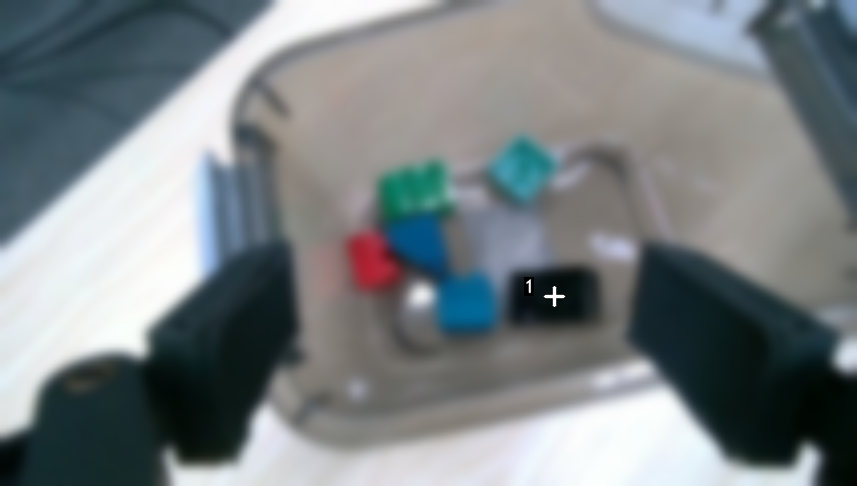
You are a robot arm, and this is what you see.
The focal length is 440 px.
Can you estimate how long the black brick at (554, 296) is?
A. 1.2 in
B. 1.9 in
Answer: B
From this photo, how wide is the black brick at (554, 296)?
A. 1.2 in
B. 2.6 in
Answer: A
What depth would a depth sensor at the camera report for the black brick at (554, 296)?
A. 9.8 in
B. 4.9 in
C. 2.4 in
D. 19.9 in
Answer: A
